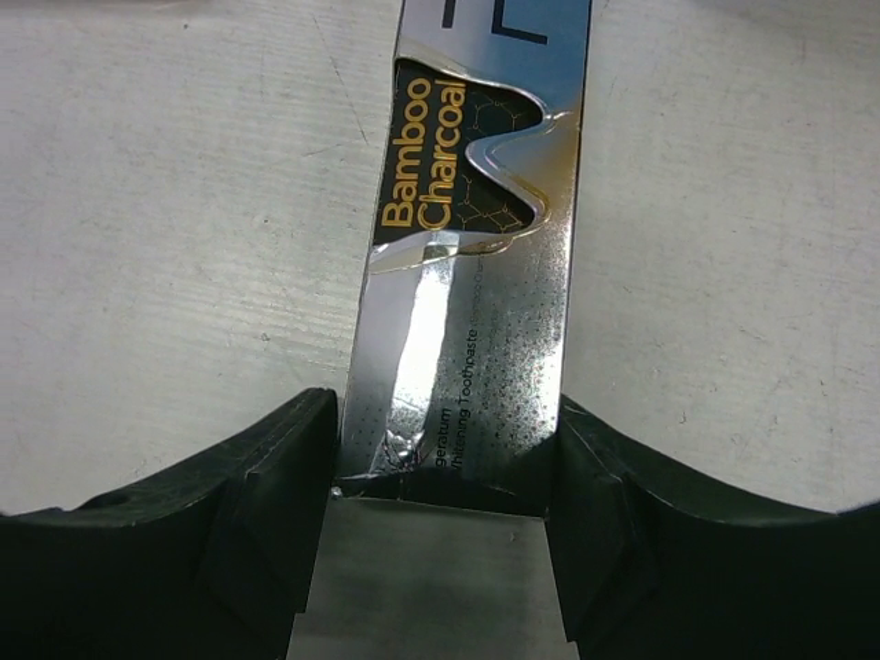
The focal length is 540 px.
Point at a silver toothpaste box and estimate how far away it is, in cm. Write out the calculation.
Pixel: (450, 411)
Edges: (372, 237), (569, 258)
Span in the image = sqrt((569 - 372)^2 + (258 - 237)^2) = 198 px
True span: about 4.4 cm
Depth = focal length * true span / span in the image = 540 * 4.4 / 198 = 12.0 cm
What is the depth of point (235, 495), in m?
0.084
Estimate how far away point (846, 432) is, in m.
0.158
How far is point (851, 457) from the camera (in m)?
0.156
